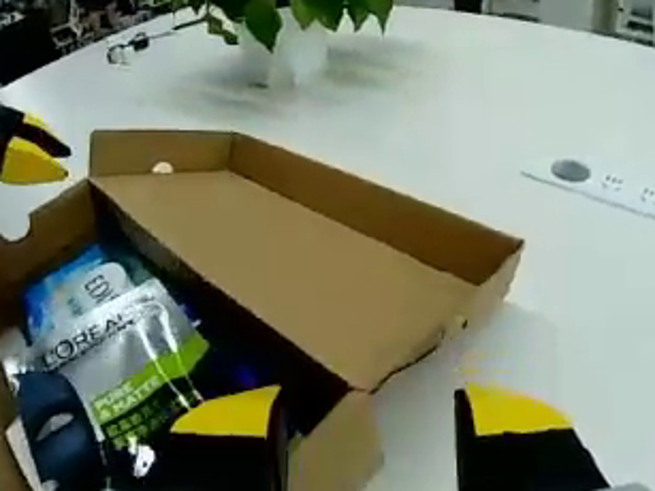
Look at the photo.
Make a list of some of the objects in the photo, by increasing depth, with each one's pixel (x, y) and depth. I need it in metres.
- silver green pouch: [131, 359]; 0.202 m
- blue plastic packet: [60, 297]; 0.280 m

